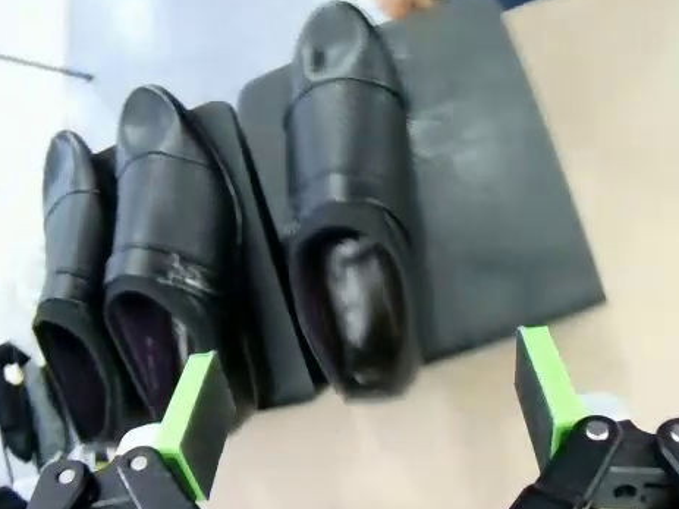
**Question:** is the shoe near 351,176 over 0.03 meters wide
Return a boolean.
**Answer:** True

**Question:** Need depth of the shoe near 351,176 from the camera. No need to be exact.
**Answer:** 0.30 meters, roughly.

